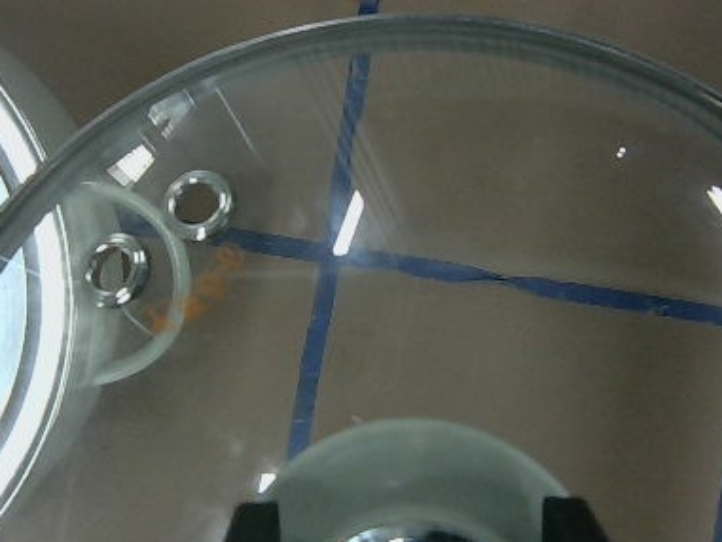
Point (546, 222) — depth (inches)? Round it. Return JSON.
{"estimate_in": 18}
In the actual world, point (434, 446) is how far from point (546, 222) (inches)? Round it. Return JSON.
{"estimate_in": 12}
Between point (180, 501) and point (501, 50), which is nearer the lens? Return JSON.
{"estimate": "point (501, 50)"}
How do point (434, 446) and point (4, 99) compare, which is closer to the camera? Return JSON.
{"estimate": "point (434, 446)"}
How much depth separates point (535, 36) from point (660, 309) (inches)? Round it. Return JSON.
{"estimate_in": 11}
Distance, point (660, 309) to point (501, 50) (inches)? Round it. Return JSON.
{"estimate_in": 12}
From point (535, 36), how far is point (4, 99) (inches)? Round it. Return JSON.
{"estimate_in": 7}
